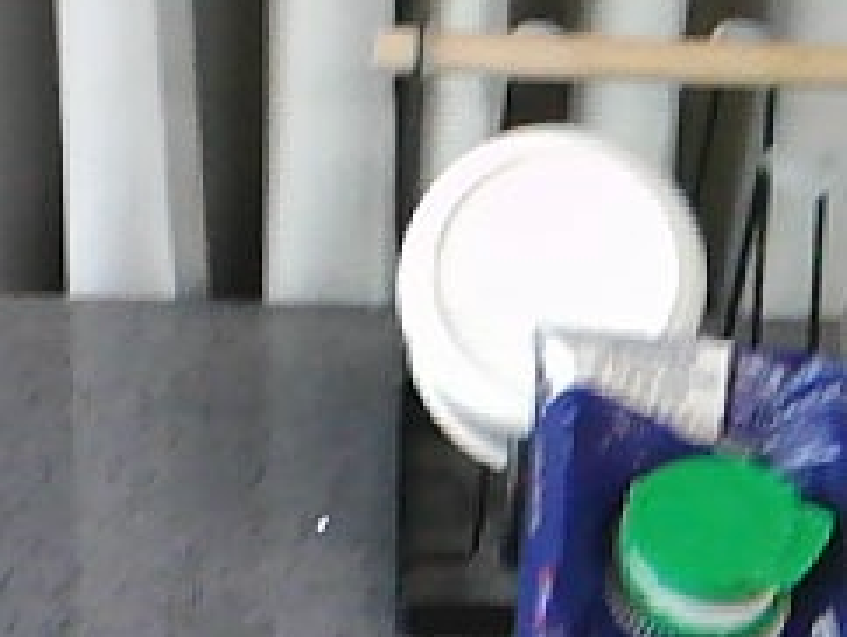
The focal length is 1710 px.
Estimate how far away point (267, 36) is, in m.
0.69
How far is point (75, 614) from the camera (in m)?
0.54
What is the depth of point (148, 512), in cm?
59.0
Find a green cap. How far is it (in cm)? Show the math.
Pixel: (719, 533)
Opposite edges: (648, 625), (767, 466)
Apparent size = √((767 - 648)² + (625 - 466)²) = 199 px
Real size ≈ 3.5 cm
Distance = focal length × real size / apparent size = 1710 × 3.5 / 199 = 30.1 cm
